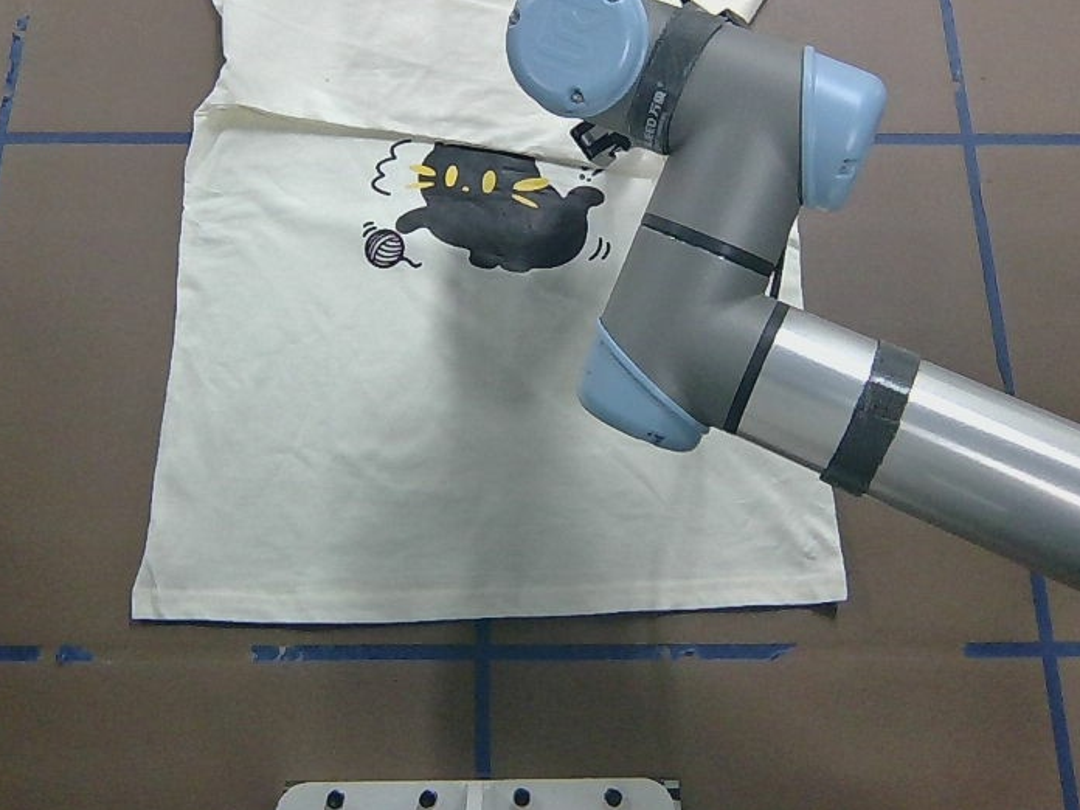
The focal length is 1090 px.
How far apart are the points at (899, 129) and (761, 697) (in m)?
0.465
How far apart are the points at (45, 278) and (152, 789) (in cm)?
38.5
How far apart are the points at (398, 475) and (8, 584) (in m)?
0.282
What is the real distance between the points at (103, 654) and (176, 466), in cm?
13.5
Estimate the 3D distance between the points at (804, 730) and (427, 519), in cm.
29.7
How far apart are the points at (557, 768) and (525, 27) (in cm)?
49.1
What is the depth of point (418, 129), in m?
0.898
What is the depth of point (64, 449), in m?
0.801
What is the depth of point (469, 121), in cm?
89.3
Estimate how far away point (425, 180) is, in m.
0.881
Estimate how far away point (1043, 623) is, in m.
0.766
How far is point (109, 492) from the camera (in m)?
0.794
